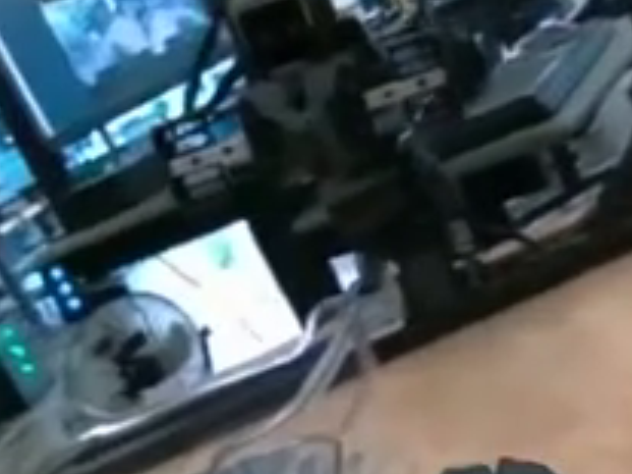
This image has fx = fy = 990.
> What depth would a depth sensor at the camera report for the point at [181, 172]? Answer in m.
0.61
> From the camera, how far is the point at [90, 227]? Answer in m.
1.32
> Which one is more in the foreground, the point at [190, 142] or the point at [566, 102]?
point at [190, 142]
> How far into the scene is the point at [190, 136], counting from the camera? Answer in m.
0.62
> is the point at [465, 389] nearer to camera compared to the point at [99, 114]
Yes.
